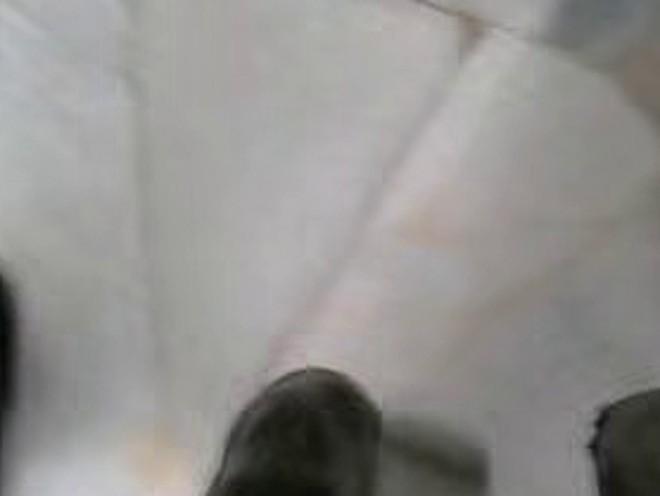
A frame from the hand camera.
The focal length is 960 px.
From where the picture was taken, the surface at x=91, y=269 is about 63.2 cm away.
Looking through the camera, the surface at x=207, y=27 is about 63.4 cm away.
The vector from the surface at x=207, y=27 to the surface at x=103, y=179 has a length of 11.9 cm.
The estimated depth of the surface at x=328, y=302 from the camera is 62.4 cm.
